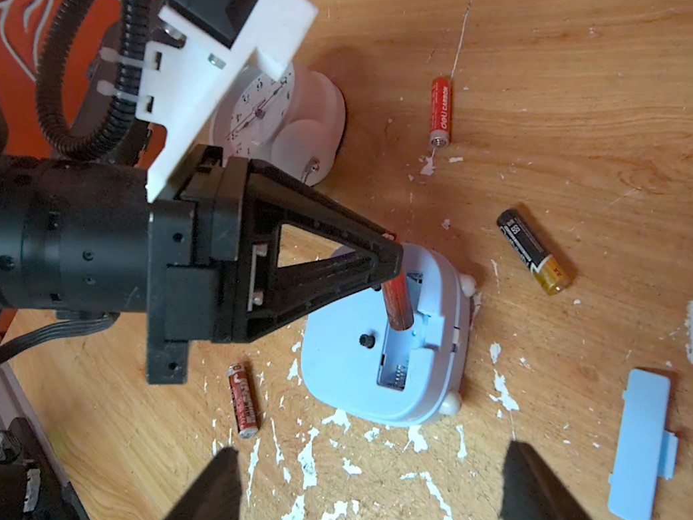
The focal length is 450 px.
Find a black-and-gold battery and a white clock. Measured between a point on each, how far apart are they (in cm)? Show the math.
Black-and-gold battery: pixel (536, 250), depth ~ 23.5 cm
White clock: pixel (261, 108), depth ~ 37.4 cm
Difference across the image ~ 20.6 cm
Depth difference = 37.4 - 23.5 = 13.9 cm
Straight-line distance = sqrt(difference across the image**2 + depth difference**2) = sqrt(20.6**2 + 13.9**2) = 24.9 cm
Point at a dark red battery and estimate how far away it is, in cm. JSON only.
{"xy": [245, 399], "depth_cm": 31.6}
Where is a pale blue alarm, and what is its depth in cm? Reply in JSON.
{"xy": [344, 371], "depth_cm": 24.1}
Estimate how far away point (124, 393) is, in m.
0.41
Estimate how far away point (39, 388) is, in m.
0.50
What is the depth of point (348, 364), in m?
0.24
